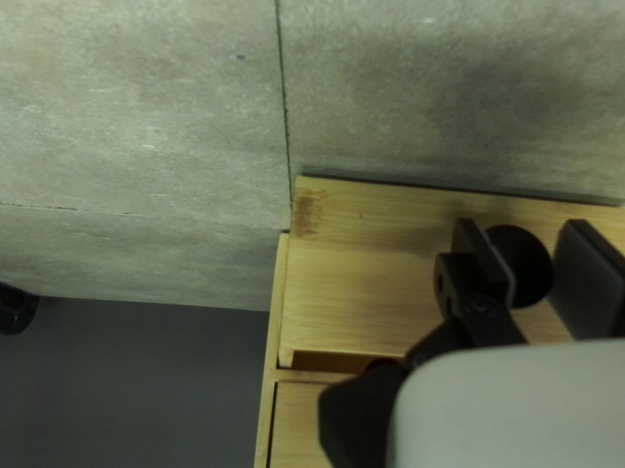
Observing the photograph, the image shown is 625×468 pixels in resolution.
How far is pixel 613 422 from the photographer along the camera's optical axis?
6.5 centimetres

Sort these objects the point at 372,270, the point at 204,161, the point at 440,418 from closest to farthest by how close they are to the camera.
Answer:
1. the point at 440,418
2. the point at 372,270
3. the point at 204,161

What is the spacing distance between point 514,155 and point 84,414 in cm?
56.4

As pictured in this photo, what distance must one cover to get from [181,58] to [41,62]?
0.046 metres

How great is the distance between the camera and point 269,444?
9.31 inches

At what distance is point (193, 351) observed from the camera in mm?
568

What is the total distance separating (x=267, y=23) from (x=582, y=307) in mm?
127

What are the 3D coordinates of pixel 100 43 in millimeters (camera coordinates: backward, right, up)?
(-137, -61, 55)

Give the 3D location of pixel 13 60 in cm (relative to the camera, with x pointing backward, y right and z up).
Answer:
(-14.8, -9.2, 5.4)

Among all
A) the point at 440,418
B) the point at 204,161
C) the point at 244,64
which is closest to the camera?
the point at 440,418

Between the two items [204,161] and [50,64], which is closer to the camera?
[50,64]

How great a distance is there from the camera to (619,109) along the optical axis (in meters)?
0.144

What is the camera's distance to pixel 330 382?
24.3 cm

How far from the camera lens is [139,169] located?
0.709 ft

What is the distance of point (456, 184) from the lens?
20.3 centimetres

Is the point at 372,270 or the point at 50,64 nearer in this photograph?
the point at 50,64

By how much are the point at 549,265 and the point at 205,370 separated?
482mm

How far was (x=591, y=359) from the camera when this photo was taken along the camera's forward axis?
0.075 m

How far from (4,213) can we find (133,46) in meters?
0.205

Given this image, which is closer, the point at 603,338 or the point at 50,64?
the point at 603,338

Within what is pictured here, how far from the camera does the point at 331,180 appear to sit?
0.190 metres

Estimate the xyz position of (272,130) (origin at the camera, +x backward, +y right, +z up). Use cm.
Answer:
(-17.1, -1.5, 3.8)

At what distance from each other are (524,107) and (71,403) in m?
0.589
